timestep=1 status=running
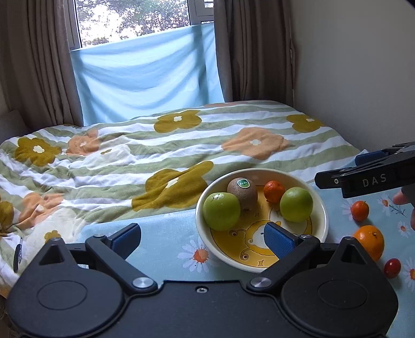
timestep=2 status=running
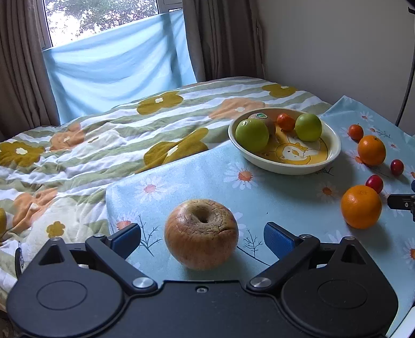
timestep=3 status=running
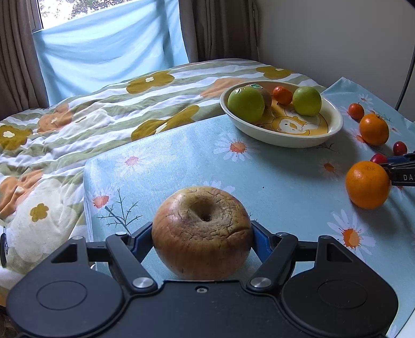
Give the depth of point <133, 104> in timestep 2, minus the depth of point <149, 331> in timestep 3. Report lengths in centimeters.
108.8cm
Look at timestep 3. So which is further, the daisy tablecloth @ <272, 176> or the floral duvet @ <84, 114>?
the floral duvet
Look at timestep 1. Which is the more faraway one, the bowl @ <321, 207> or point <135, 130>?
point <135, 130>
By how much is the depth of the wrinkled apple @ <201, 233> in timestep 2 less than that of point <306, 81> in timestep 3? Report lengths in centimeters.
67.2cm
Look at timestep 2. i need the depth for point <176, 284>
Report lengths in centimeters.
6.0cm
